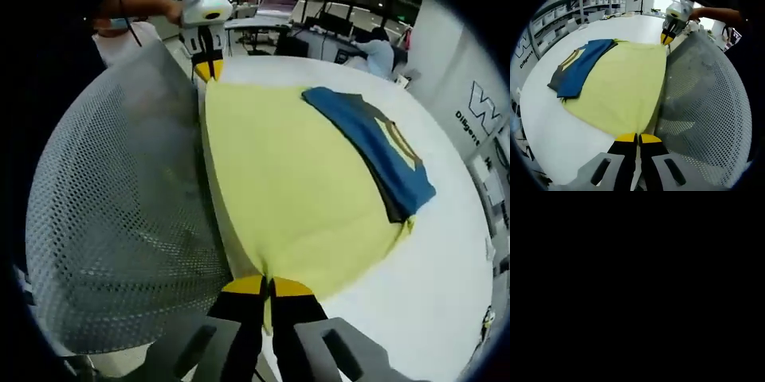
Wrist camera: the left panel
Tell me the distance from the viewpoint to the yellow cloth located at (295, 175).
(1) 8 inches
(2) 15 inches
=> 1
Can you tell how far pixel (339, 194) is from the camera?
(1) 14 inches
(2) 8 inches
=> 2
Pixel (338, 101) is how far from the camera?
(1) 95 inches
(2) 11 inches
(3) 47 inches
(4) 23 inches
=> 2
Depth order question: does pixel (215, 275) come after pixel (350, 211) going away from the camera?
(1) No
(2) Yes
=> 1
